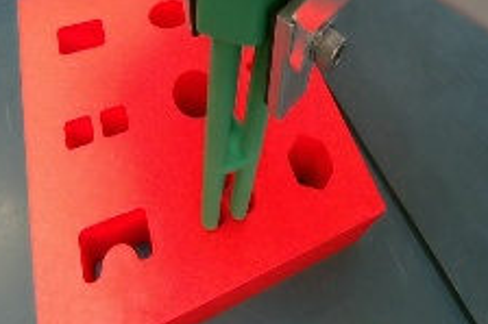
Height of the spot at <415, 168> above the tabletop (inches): 1
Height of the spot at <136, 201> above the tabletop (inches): 2
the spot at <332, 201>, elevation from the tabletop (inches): 2
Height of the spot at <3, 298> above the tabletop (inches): 0
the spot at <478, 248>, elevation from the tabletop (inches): 1
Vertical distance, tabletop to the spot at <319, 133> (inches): 2
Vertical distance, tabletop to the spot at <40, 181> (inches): 2
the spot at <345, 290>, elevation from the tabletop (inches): 0
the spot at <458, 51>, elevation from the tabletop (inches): 3
